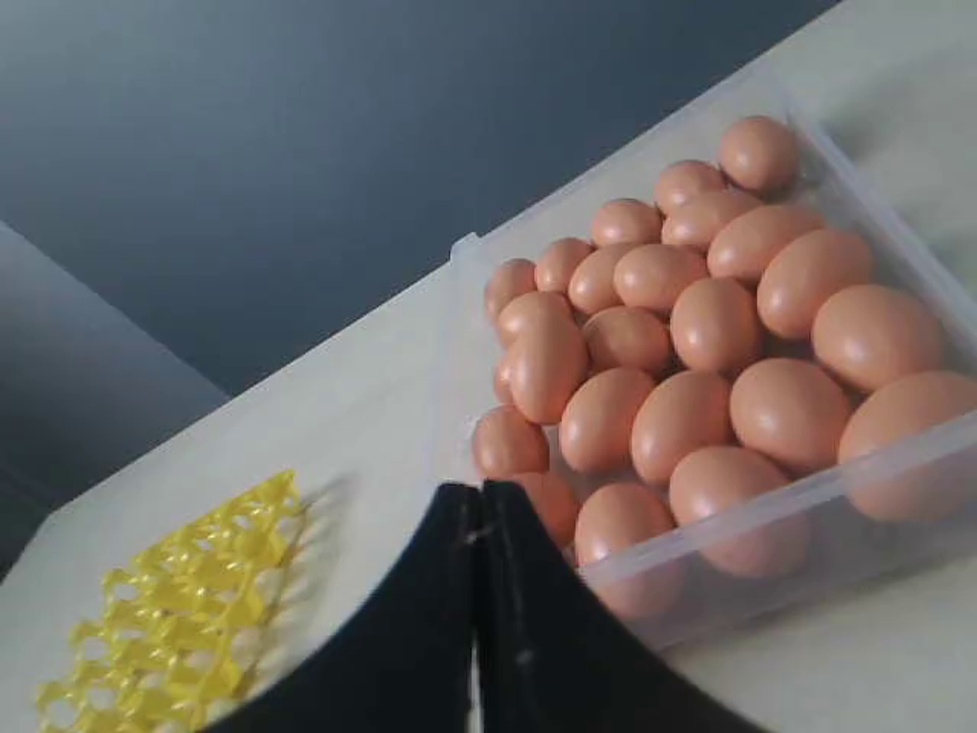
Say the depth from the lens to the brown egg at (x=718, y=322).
approx. 34.7 centimeters
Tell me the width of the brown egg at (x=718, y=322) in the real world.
approx. 4.1 centimeters
